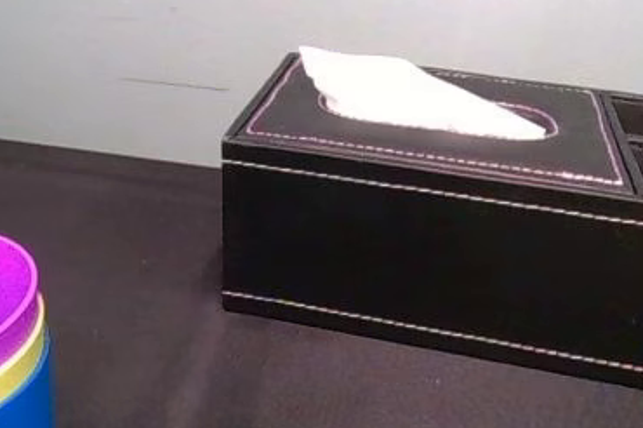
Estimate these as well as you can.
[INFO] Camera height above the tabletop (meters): 0.223
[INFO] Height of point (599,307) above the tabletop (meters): 0.042
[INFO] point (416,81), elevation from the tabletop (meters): 0.110
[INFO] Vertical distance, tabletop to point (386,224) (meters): 0.066
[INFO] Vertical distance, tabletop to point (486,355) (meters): 0.000
